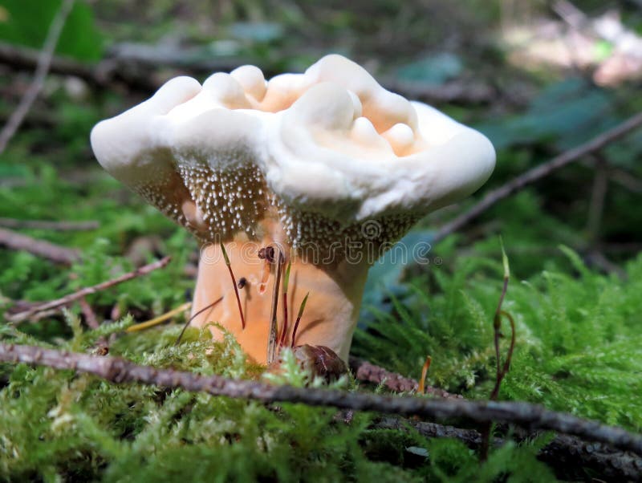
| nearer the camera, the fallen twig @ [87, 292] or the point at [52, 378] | point at [52, 378] |
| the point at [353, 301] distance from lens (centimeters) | 11.8 |
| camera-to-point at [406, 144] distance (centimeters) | 10.6 |
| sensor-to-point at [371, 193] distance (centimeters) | 9.7 |
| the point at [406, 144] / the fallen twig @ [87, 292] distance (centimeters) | 7.5 |
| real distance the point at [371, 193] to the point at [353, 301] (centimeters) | 2.8 |
